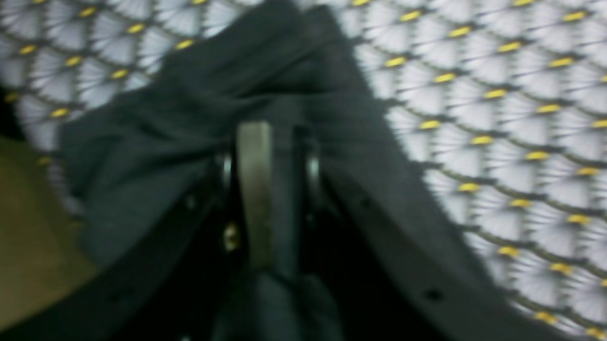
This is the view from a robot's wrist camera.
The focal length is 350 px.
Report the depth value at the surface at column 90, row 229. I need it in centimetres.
Approximately 14.7cm.
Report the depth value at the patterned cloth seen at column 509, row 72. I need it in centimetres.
Approximately 19.4cm.
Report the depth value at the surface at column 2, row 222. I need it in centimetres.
Approximately 81.9cm.
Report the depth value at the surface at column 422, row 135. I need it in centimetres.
Approximately 18.9cm.
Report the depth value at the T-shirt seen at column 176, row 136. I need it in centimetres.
Approximately 16.4cm.
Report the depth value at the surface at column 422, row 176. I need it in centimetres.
Approximately 18.7cm.
